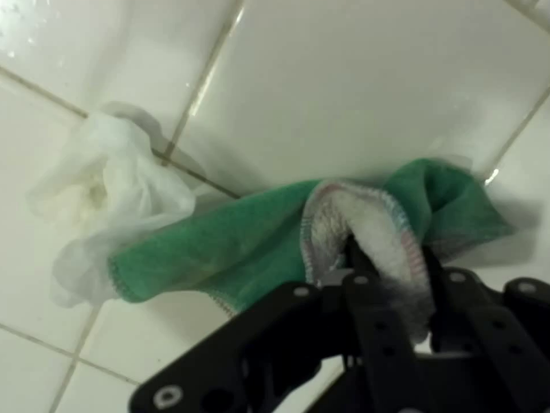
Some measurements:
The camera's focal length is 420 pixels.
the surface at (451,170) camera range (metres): 0.153
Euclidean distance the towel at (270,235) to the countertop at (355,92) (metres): 0.062
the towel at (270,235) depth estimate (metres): 0.161
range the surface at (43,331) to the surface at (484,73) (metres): 0.218
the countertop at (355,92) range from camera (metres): 0.151
